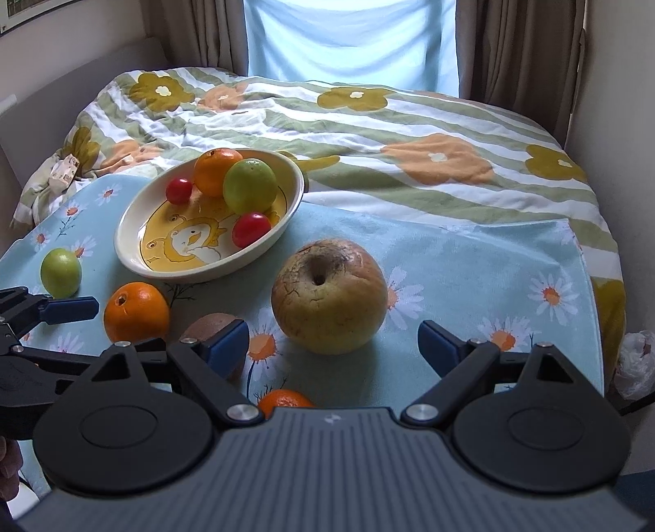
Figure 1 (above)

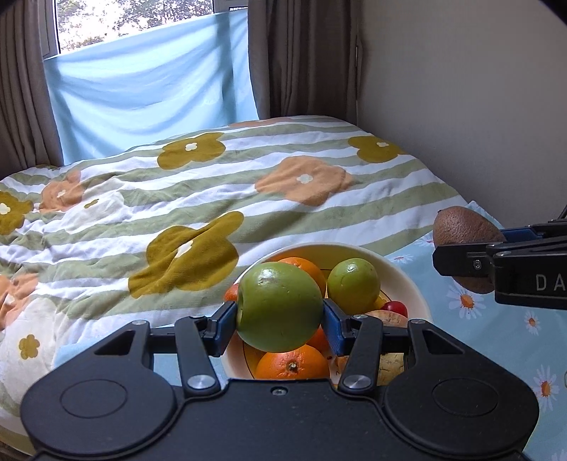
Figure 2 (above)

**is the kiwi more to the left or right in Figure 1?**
Left

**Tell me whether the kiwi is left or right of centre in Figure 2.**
Right

